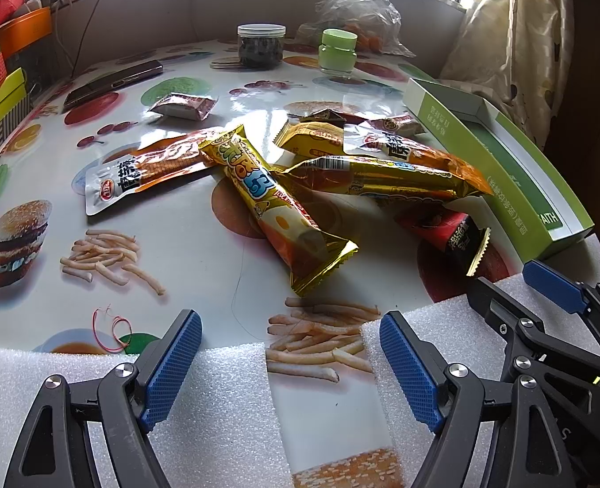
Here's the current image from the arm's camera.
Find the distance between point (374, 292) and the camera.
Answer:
The depth is 13.8 centimetres.
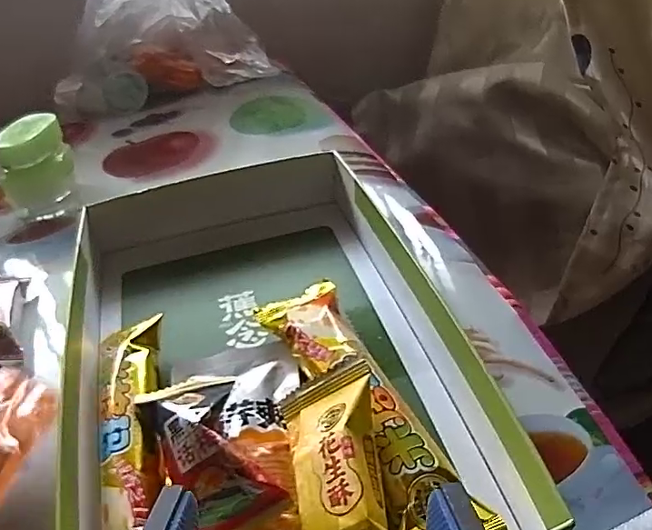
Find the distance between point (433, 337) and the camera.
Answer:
The depth is 22.3 centimetres.
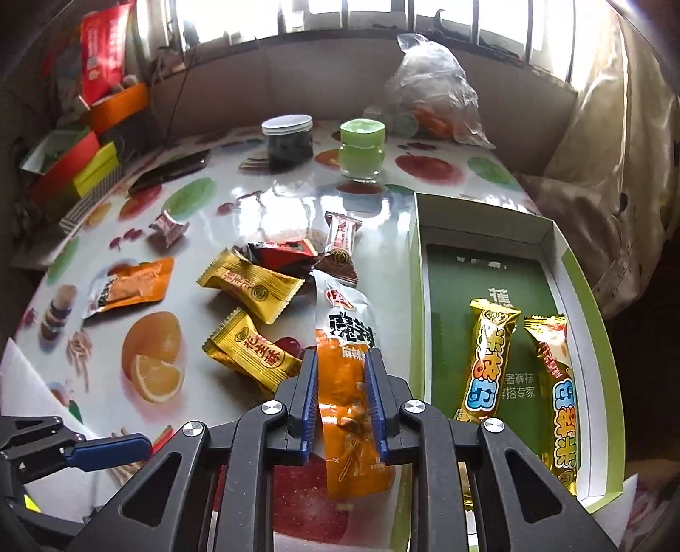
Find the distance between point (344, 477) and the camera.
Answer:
The depth is 8.9 centimetres.
